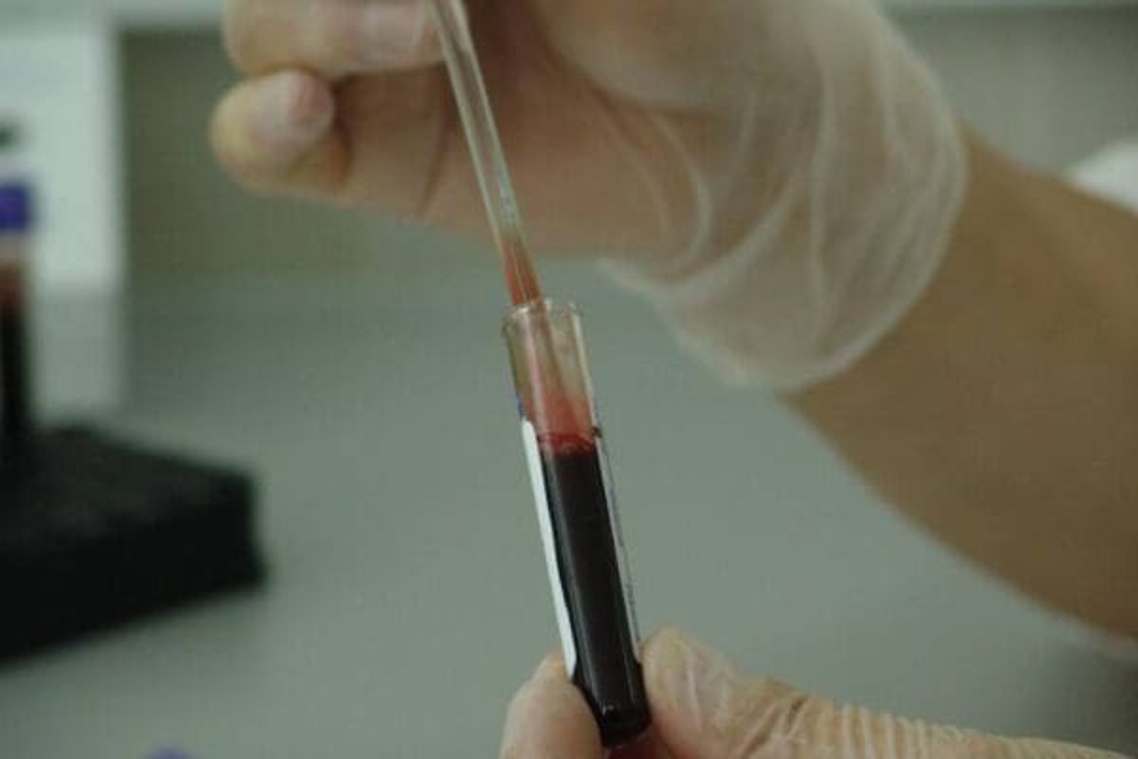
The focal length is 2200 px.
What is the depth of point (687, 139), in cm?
52.4
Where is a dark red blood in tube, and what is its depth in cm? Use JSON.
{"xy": [596, 585], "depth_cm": 36.1}
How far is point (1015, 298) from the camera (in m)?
0.541
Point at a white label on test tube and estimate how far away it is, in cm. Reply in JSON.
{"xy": [549, 545], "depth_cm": 36.5}
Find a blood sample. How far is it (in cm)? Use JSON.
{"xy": [577, 518], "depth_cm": 36.2}
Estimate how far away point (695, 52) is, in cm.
49.6
